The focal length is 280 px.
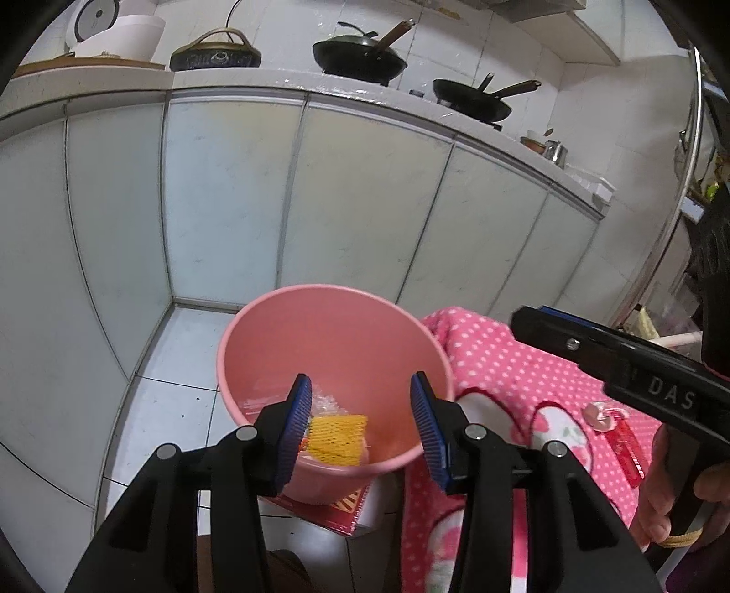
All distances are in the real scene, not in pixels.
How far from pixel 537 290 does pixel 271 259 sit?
1.018m

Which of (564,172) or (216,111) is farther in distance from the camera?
(564,172)

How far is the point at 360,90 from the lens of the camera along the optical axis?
51.7 cm

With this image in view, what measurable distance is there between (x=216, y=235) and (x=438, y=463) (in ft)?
2.675

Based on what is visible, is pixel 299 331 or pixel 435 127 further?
pixel 435 127

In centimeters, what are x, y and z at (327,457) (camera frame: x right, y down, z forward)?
(-4.7, 19.7, 33.9)

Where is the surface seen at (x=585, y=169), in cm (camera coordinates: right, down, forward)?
(100.8, -63.8, 85.6)

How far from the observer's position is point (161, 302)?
2.387 ft

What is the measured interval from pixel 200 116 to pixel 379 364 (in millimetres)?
708

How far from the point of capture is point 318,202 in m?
0.702

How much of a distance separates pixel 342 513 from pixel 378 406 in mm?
173

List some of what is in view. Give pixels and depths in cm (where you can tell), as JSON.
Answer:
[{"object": "red wrapper", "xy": [625, 445]}, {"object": "white tiled floor", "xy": [178, 351], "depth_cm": 72.0}]

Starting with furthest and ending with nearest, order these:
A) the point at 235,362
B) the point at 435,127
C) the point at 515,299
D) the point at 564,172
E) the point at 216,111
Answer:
the point at 515,299 → the point at 564,172 → the point at 435,127 → the point at 216,111 → the point at 235,362

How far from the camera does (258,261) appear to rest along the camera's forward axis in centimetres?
78.6

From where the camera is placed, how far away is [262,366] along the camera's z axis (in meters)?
0.321

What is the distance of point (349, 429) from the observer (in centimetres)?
37.6

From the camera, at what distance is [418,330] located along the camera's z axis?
1.034 feet

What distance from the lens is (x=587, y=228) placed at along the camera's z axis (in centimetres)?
83.6
